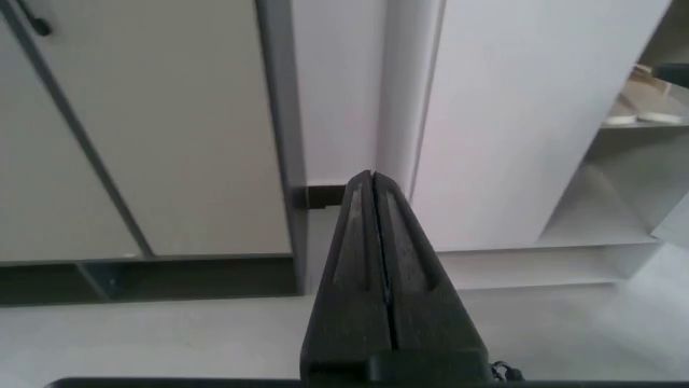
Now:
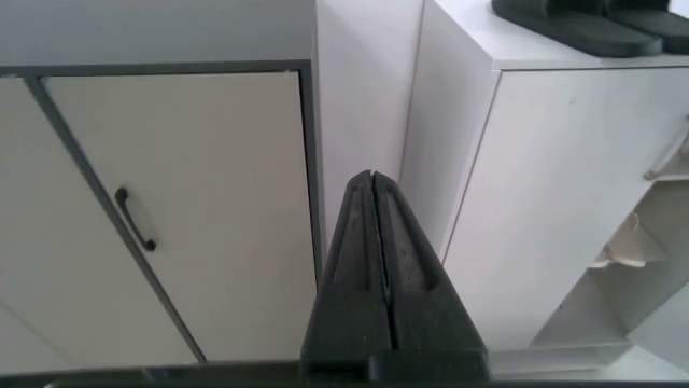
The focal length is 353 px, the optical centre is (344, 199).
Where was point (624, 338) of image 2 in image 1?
[649, 235]
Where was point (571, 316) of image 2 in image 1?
[584, 214]
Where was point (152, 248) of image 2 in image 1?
[45, 33]
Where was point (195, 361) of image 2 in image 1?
[139, 253]
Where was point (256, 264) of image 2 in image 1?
[191, 73]
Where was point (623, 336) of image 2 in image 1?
[648, 233]
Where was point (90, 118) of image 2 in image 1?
out of view
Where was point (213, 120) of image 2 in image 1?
out of view
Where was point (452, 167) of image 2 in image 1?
out of view
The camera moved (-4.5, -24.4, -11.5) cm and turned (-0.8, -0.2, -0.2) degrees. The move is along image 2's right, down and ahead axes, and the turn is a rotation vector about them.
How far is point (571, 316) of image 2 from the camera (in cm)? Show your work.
Same point in image 1: (584, 214)
Lens distortion: small
Corrected for the turn = (584, 214) rotated by (0.8, 0.2, 0.2) degrees = (586, 210)
Disparity in y = 210 − 316 = -106 px
Pixels from centre = 210 − 199 = 11 px
Depth = (focal length × move down − pixels from centre × move ahead) / disparity = (353 × (-24.4) − 11 × (-11.5)) / (-106) = (-8613.2 − (-126.5)) / (-106) = -8486.7 / (-106) = 80.1 cm
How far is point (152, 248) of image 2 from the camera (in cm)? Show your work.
Same point in image 1: (45, 33)
Lens distortion: small
Corrected for the turn = (45, 33) rotated by (0.8, 0.2, 0.2) degrees = (46, 26)
Disparity in y = 26 − 248 = -222 px
Pixels from centre = 26 − 199 = -173 px
Depth = (focal length × move down − pixels from centre × move ahead) / disparity = (353 × (-24.4) − (-173) × (-11.5)) / (-222) = (-8613.2 − 1989.5) / (-222) = -10602.7 / (-222) = 47.8 cm
